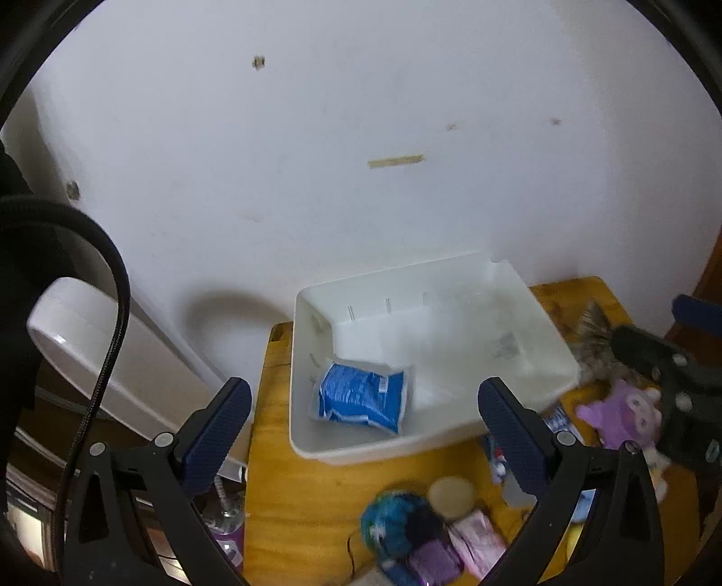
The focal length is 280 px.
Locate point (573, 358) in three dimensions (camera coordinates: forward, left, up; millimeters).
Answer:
(217, -218, -59)

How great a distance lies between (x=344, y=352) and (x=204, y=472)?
1.110 ft

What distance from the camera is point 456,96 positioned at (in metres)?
0.236

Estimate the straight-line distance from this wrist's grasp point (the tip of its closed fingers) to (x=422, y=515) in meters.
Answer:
0.198

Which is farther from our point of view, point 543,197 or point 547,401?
point 543,197

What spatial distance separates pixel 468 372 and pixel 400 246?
0.196 metres

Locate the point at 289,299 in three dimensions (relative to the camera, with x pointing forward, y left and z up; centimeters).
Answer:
(44.0, 11.4, 0.2)

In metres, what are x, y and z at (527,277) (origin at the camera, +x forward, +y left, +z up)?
(0.433, -0.303, 0.042)

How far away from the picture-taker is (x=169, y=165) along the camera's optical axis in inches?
10.35

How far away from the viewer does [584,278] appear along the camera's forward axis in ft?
1.370

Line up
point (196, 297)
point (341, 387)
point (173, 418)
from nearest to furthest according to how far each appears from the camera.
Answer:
1. point (173, 418)
2. point (341, 387)
3. point (196, 297)

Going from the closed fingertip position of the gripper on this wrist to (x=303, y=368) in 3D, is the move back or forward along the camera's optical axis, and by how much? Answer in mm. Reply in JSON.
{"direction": "forward", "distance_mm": 185}

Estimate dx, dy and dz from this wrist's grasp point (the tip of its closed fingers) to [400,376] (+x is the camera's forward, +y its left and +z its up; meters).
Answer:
(0.192, -0.048, -0.056)

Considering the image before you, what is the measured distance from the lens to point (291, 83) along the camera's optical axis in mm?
221

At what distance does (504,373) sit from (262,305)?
1.253 ft

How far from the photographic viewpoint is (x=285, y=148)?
27.6cm

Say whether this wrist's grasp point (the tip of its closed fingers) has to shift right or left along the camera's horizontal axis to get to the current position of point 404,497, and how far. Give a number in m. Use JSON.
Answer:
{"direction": "right", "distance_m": 0.044}

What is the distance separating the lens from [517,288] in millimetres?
324

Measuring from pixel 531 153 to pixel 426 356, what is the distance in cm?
31.9

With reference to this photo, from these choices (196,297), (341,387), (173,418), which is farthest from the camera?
(196,297)

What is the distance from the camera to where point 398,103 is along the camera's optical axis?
24.5cm

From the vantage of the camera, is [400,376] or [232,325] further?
[232,325]

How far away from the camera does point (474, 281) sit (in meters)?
0.415

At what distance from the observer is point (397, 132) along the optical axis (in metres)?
0.270

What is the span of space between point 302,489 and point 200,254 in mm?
356

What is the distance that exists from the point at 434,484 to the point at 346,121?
405mm
